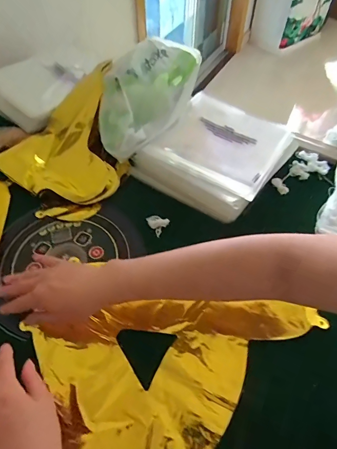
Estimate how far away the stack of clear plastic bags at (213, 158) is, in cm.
59.6
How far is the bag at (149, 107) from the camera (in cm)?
60.1
